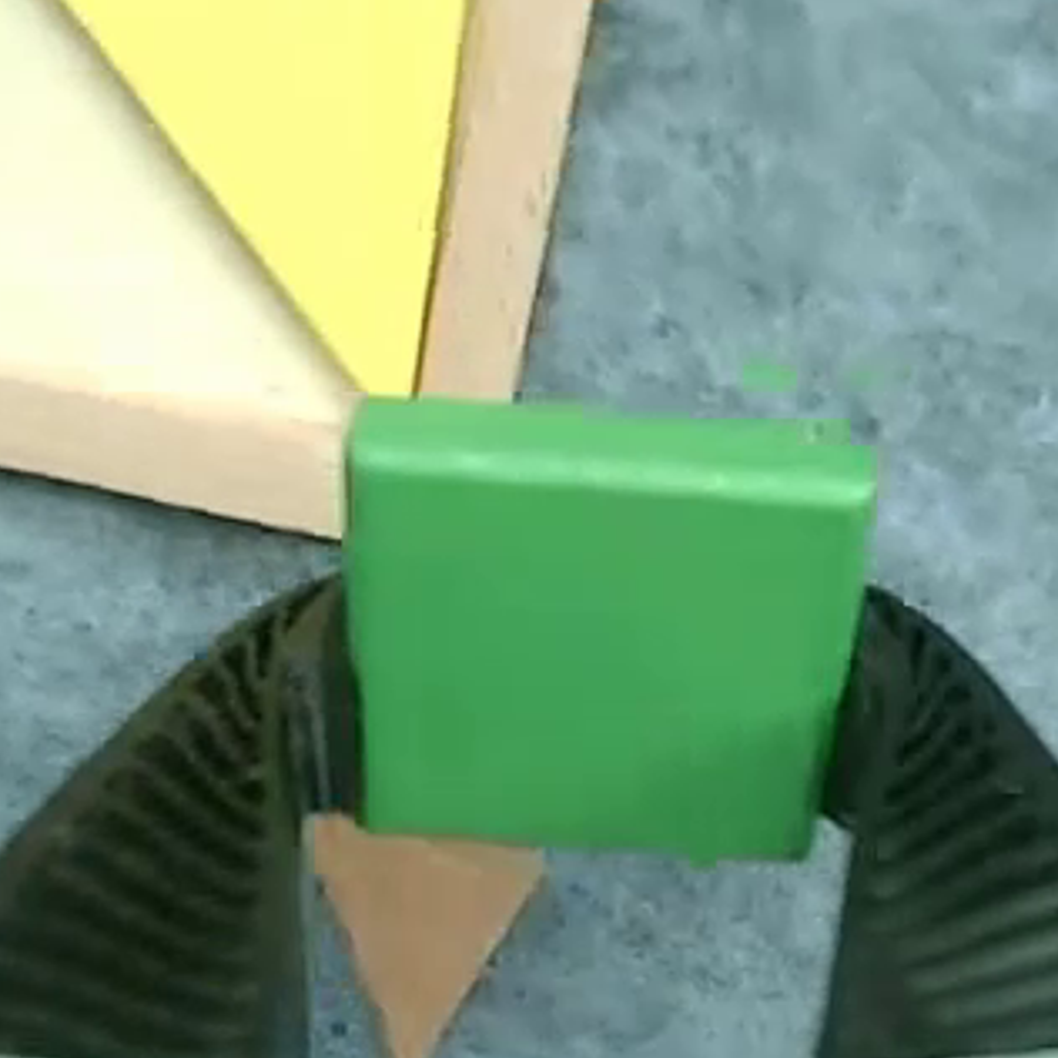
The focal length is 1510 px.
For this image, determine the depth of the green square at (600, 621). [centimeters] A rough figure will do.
11 cm
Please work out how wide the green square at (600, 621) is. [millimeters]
37 mm
